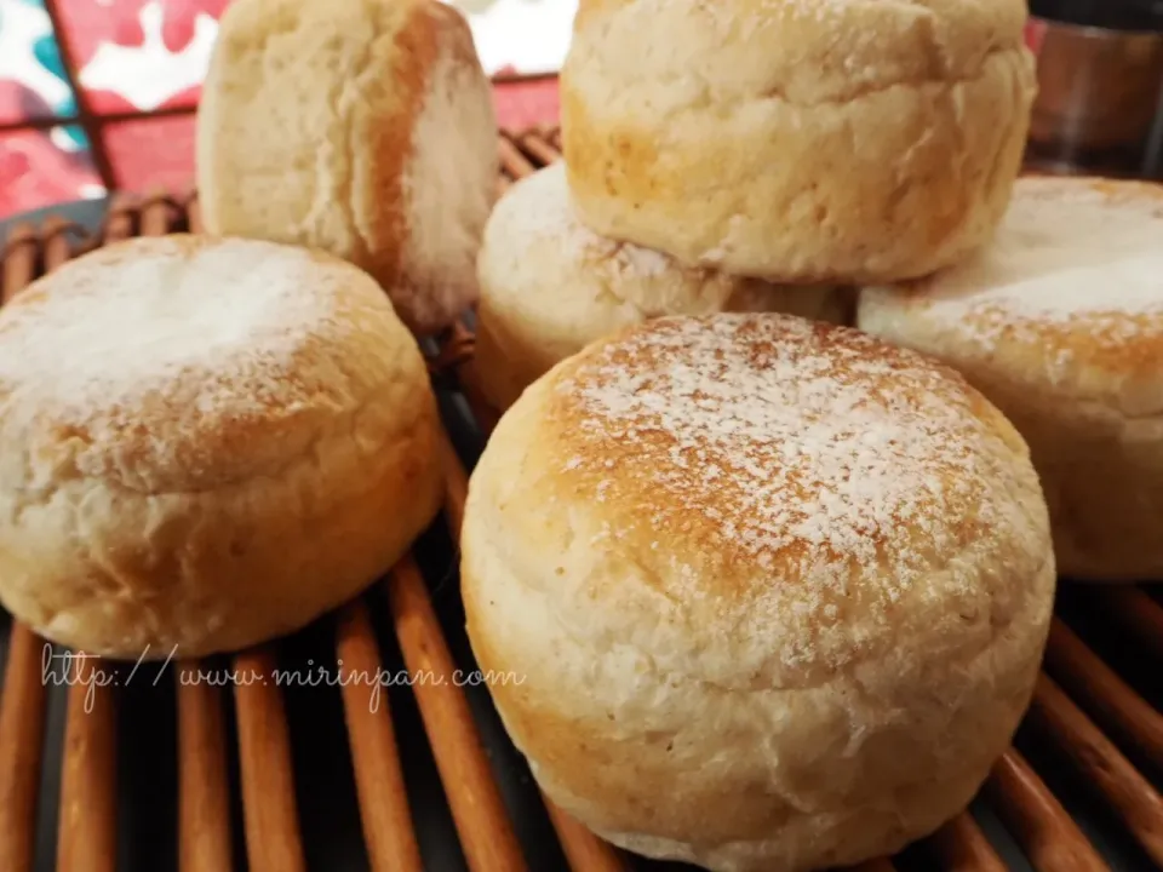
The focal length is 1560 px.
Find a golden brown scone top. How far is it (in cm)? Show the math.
Location: (785, 475)
Edges: (519, 417), (1047, 538)
Apparent size = √((1047 - 519)² + (538 - 417)²) = 542 px
Real size ≈ 7.8 cm
Distance from the camera = focal length × real size / apparent size = 1560 × 7.8 / 542 = 22.5 cm
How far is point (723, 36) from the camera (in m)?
0.243
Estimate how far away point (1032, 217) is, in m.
0.292
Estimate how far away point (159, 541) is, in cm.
24.2
